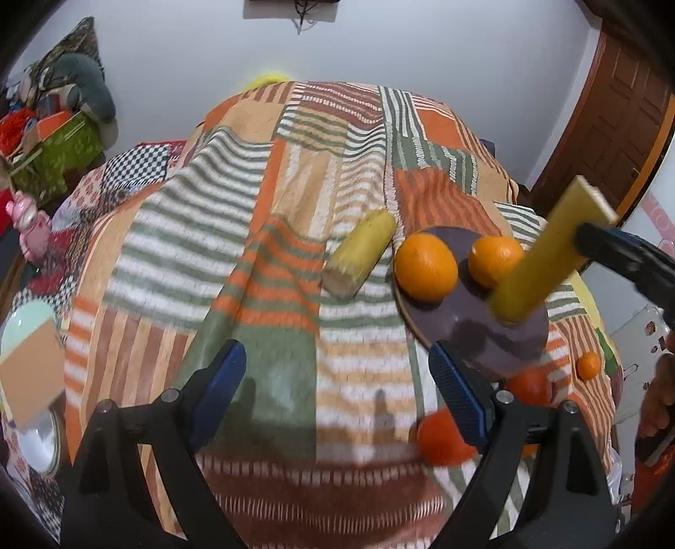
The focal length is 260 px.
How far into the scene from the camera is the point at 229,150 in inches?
11.98

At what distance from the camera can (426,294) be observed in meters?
0.21

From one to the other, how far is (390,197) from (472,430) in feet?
1.03

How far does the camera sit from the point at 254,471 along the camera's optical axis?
127 millimetres

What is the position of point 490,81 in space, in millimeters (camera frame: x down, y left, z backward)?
(-1150, -918, -1037)

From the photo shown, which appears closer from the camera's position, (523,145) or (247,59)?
(247,59)

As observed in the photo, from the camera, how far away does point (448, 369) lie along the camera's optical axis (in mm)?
90

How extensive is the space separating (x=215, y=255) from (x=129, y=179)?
58.9cm

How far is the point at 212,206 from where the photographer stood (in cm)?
25.3

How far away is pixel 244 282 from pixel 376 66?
1317mm

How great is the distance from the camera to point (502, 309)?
14.7cm

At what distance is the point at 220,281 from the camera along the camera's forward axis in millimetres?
223

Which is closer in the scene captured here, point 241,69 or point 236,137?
point 236,137

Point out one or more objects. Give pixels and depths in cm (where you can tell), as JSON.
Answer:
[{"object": "plate", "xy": [477, 334], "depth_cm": 22.1}, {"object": "striped blanket", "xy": [236, 254]}]

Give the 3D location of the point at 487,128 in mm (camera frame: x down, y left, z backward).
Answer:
(-965, -992, -1326)

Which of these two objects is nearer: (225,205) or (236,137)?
(225,205)

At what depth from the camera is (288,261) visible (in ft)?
0.81

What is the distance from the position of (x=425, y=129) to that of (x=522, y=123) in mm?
1592
